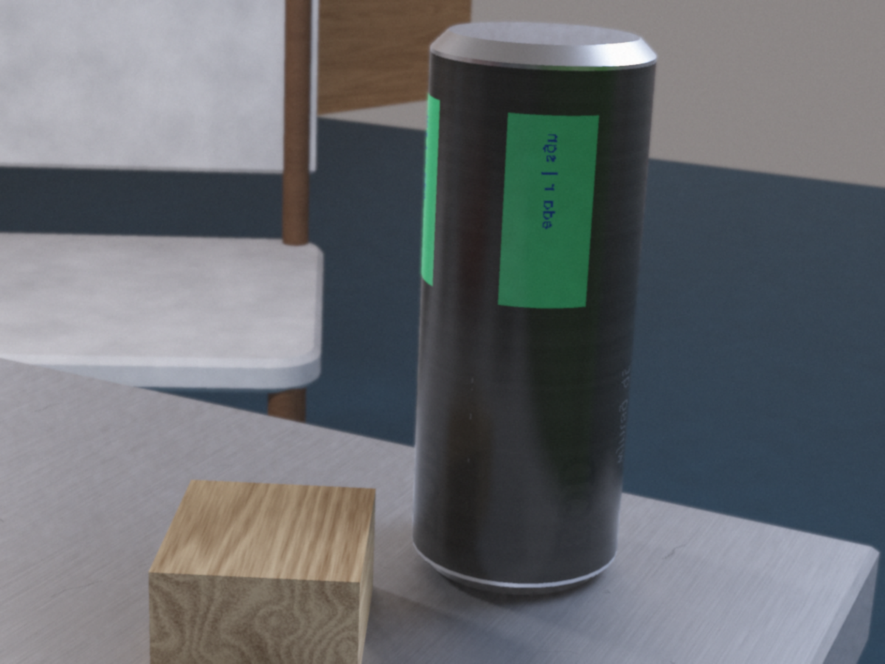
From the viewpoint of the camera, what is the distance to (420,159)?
4532 mm

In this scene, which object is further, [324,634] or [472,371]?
[472,371]

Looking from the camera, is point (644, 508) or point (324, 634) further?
point (644, 508)

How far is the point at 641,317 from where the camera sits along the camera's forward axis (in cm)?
308.2

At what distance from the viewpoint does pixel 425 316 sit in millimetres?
377

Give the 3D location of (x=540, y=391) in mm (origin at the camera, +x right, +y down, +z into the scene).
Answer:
(23, 14, 364)

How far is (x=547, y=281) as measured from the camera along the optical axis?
35.6cm

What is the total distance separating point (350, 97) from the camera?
208.11 inches

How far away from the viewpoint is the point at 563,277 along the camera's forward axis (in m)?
0.356

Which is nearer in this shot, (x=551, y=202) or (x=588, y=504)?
(x=551, y=202)

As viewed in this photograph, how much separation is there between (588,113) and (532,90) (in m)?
0.014

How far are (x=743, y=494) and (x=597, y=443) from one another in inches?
75.76

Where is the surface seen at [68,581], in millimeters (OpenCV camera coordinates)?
(-91, 61, 382)

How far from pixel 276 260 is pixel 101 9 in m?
0.310

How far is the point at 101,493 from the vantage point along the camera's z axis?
1.420 feet

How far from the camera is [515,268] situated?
0.356 m

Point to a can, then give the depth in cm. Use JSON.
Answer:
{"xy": [529, 299], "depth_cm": 35.7}

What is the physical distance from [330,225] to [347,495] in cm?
336.4
